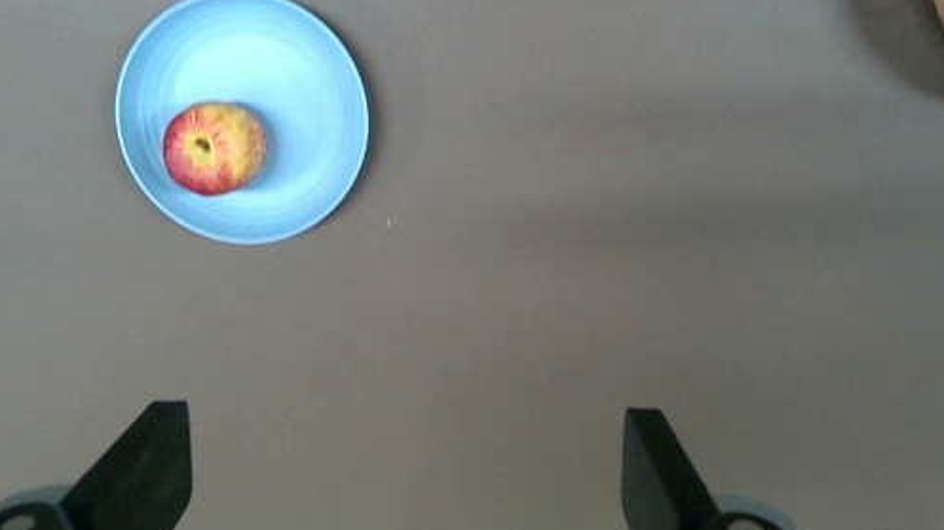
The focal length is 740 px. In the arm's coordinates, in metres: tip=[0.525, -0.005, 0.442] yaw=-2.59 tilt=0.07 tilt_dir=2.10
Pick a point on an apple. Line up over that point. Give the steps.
Apple: at (213, 145)
Spot straight below the gripper: (442, 163)
Error right in the picture ≈ -0.166 m
Error up in the picture ≈ 0.027 m
Picture right, in the arm's axes = (cos(yaw), sin(yaw)) = (cos(-2.59), sin(-2.59)) = (-0.852, -0.524)
Picture up, in the arm's axes = (-sin(yaw), cos(yaw)) = (0.524, -0.852)
Move = error right · picture right + error up · picture up = -0.166 · (-0.852, -0.524) + 0.027 · (0.524, -0.852) = (0.156, 0.064) m
Target = tip + move = (0.525, -0.005) + (0.156, 0.064) = (0.681, 0.059) m
Length of the move = √(0.156² + 0.064²) = 0.169 m
Lined up already (within 0.02 m)? 0.169 ≥ 0.02, so no
